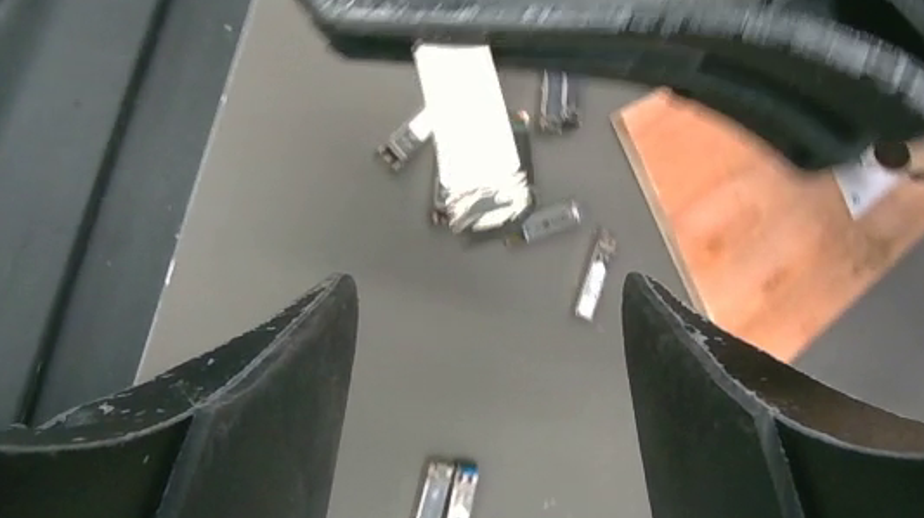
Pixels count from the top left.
Left or right of the gripper: the brown board at (x=774, y=257)? Answer in a sentence.
In this image, the brown board at (x=774, y=257) sits on the gripper's right.

Let me know the depth of the brown board at (x=774, y=257). In millimeters, please. Answer in a sentence.
Relative to the camera, the brown board at (x=774, y=257) sits at a depth of 499 millimeters.

What is the forward (approach-axis) distance from the jaw tips to the silver bar at (x=604, y=248)? In millimeters, please. Answer in a sentence.
The along-axis distance from the fingertips to the silver bar at (x=604, y=248) works out to 177 millimeters.

Quick one: lateral offset from the jaws to the silver bar at (x=604, y=248)? In millimeters, please. Answer in a sentence.
The TCP must translate sideways to align with the silver bar at (x=604, y=248), by 67 millimeters right.

